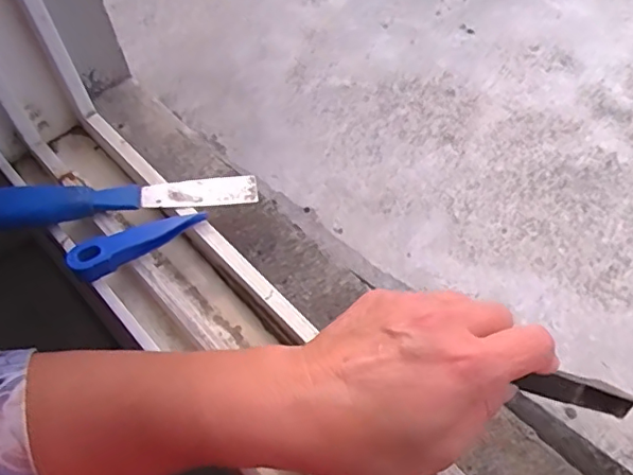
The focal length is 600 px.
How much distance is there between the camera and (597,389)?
0.296 metres

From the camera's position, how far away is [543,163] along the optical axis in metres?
2.630

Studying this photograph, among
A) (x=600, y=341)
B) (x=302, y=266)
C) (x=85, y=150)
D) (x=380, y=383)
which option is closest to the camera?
(x=380, y=383)

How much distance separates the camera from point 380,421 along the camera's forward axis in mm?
234

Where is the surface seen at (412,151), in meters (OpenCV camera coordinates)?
(0.442, -0.396, 2.758)

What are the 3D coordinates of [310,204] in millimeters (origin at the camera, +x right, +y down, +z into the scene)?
(-29, -149, 2679)

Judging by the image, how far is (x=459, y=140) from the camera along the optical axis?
275.8 cm

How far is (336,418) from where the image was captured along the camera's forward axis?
0.771 ft

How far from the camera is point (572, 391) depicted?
11.57 inches

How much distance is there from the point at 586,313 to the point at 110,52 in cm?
231.1

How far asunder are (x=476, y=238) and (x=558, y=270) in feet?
1.148

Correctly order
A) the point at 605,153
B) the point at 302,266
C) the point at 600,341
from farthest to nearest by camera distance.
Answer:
the point at 605,153
the point at 600,341
the point at 302,266

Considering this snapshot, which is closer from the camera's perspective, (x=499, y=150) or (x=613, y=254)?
(x=613, y=254)

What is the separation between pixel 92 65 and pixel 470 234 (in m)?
2.258

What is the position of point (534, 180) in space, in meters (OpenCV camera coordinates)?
(0.946, -0.246, 2.605)

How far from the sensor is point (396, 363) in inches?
9.56

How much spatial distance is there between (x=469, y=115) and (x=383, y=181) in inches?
20.75

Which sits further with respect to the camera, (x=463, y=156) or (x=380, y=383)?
(x=463, y=156)

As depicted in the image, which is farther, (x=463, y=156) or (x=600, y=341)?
(x=463, y=156)

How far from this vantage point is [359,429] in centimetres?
23.5

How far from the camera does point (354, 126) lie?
2813mm

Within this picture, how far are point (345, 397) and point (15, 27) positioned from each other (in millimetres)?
477

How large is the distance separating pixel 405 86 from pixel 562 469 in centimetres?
271.1
